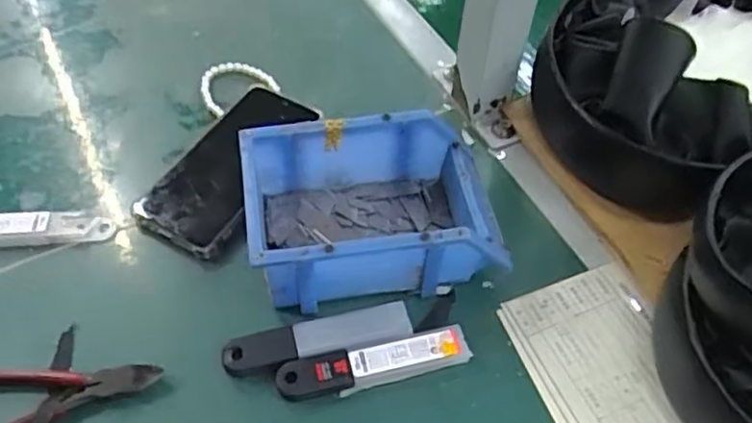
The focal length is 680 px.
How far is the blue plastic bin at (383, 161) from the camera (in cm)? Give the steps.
Edge pixels: (246, 242), (494, 212)
Real span ≈ 18.3 cm
Apparent span = sqrt((494 - 246)^2 + (242 - 212)^2) = 250 px
Depth = focal length * real span / apparent span = 680 * 18.3 / 250 = 49.8 cm
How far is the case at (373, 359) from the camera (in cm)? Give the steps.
Edge pixels: (277, 388), (468, 346)
Real span ≈ 13.1 cm
Apparent span = sqrt((468 - 277)^2 + (388 - 346)^2) = 196 px
Depth = focal length * real span / apparent span = 680 * 13.1 / 196 = 45.4 cm
